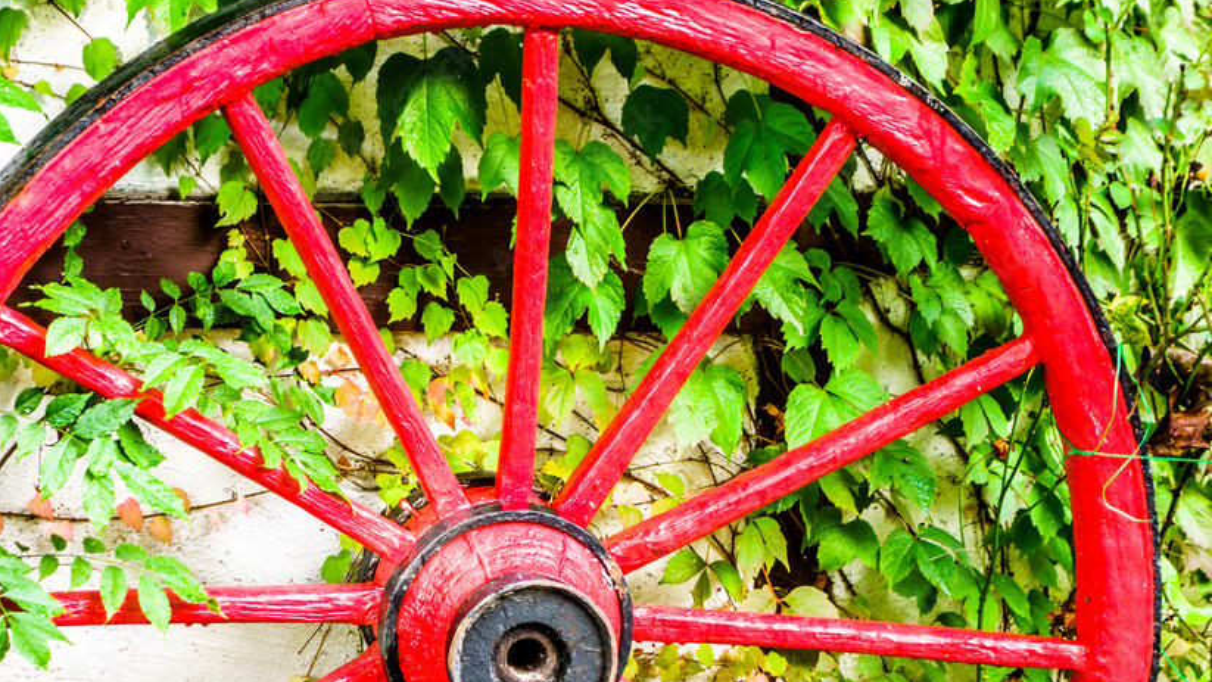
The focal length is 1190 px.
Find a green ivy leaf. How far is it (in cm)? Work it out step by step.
Location: (430, 102)
Opposite edges: (420, 165), (442, 49)
Span in the image = sqrt((442 - 420)^2 + (165 - 49)^2) = 118 px
Actual span ≈ 9.9 cm
Depth = focal length * actual span / span in the image = 1190 * 9.9 / 118 = 99.8 cm
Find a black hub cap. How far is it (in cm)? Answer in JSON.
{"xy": [514, 642], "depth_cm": 81.0}
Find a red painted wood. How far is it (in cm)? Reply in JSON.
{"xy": [181, 610], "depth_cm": 84.3}
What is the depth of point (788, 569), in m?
1.21
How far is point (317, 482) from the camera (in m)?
0.84
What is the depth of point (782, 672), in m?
1.19
